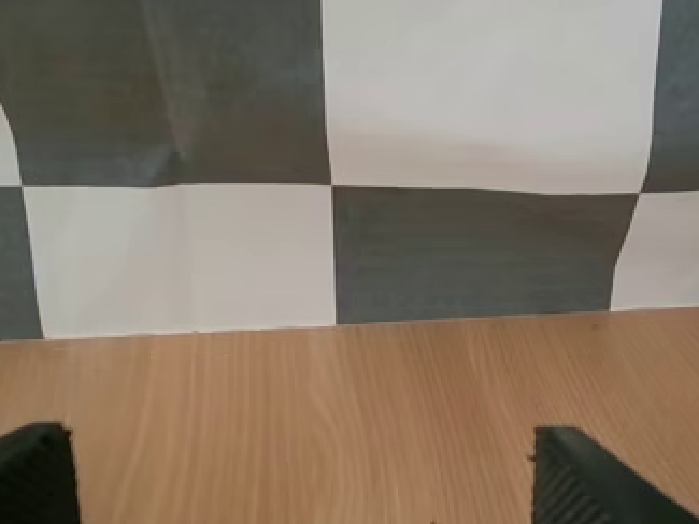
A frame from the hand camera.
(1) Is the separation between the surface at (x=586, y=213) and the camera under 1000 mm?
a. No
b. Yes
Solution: b. Yes
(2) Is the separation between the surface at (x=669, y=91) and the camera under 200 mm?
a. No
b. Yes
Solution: a. No
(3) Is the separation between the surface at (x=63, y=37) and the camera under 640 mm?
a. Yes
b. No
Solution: a. Yes
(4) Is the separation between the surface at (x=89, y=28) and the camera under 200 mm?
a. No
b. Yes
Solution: a. No
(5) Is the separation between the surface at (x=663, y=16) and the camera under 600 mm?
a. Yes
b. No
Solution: a. Yes
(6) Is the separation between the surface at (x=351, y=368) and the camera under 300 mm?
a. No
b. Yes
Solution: a. No
